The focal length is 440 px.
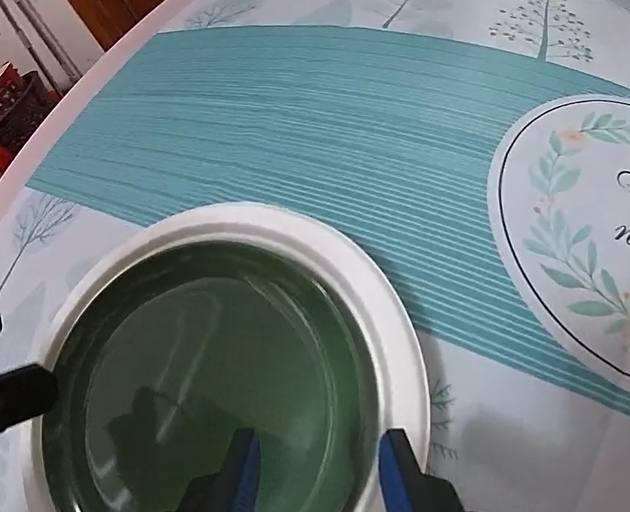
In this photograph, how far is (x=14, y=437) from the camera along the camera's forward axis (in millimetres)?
223

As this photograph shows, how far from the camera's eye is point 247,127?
0.30 meters

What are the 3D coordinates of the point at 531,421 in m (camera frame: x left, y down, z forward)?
(-0.092, 0.067, 0.159)

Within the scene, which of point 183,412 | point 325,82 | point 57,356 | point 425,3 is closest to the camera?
point 183,412

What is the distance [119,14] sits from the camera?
3.550 feet

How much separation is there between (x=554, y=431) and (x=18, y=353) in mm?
332

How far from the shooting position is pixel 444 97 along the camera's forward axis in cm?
26.7

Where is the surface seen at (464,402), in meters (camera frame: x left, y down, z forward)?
(-0.064, 0.061, 0.172)

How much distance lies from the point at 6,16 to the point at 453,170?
4.876ft

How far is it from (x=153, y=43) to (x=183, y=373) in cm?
39.8

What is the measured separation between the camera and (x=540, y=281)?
0.19 metres

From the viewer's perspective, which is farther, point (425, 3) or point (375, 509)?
point (425, 3)

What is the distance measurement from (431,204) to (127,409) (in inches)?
7.55

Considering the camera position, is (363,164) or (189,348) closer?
(189,348)

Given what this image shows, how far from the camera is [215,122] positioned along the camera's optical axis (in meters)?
0.31

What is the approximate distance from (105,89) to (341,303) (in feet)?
1.24

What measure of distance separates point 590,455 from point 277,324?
15.5 centimetres

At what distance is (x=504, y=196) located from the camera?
21.9 centimetres

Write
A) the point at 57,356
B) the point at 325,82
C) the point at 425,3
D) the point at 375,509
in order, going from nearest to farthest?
the point at 375,509 < the point at 57,356 < the point at 325,82 < the point at 425,3

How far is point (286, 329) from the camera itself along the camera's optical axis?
0.656ft

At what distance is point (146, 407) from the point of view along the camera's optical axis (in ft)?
0.65

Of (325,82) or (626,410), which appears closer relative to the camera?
(626,410)

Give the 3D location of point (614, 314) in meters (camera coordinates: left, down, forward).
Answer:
(-0.142, 0.022, 0.172)
